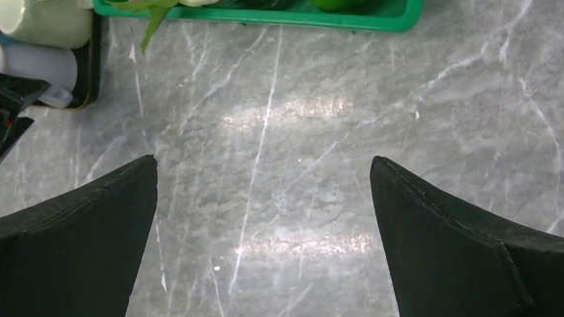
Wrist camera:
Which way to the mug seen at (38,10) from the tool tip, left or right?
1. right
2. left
2. left
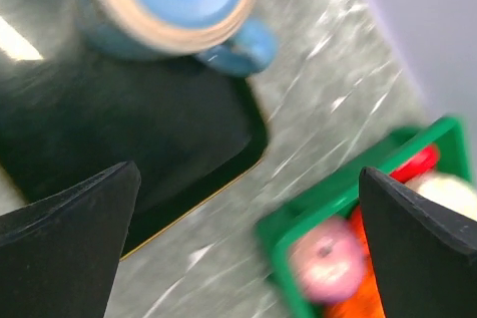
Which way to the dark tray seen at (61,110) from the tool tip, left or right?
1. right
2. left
2. left
